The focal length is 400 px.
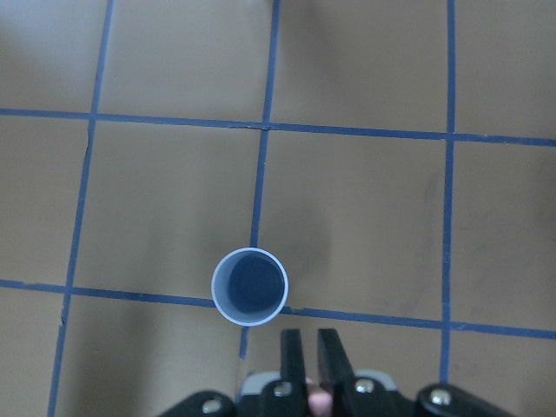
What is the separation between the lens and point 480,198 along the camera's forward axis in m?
0.513

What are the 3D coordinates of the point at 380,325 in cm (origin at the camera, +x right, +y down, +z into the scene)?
(12.7, 14.4, 50.3)

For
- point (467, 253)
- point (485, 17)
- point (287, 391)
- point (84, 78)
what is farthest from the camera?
point (84, 78)

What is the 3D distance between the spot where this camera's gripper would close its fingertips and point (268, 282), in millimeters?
363

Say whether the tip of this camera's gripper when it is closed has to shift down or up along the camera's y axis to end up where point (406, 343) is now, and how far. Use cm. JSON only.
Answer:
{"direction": "down", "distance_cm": 10.7}

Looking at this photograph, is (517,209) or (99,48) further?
(99,48)

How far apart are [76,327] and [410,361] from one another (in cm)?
43.4

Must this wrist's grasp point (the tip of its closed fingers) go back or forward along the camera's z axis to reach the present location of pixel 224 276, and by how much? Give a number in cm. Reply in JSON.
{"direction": "forward", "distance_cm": 29.7}

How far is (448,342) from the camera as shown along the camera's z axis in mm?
493

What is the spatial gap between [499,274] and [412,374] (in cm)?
16.4

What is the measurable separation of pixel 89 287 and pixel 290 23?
453mm

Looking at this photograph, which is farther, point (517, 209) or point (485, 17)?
point (485, 17)

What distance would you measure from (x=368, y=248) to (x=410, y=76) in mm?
239

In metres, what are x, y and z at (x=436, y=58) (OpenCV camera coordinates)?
(0.211, -0.203, 0.540)

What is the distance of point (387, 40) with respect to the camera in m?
0.548

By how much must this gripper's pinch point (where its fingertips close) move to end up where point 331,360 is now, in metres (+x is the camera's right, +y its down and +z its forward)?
(0.005, -0.008, -0.028)

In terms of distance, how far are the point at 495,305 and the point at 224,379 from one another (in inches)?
13.74

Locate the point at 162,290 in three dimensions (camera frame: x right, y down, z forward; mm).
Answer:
(-153, 106, 532)

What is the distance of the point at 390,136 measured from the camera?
53.4 centimetres

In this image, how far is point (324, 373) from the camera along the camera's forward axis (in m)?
0.142

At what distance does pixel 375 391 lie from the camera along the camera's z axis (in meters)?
0.111

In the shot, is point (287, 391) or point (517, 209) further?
point (517, 209)

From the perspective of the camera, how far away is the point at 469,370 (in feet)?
1.598

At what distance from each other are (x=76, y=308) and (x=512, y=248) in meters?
0.570

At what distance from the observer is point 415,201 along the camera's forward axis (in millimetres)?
520

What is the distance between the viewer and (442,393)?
10.6 centimetres

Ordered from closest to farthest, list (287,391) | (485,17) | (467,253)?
1. (287,391)
2. (467,253)
3. (485,17)
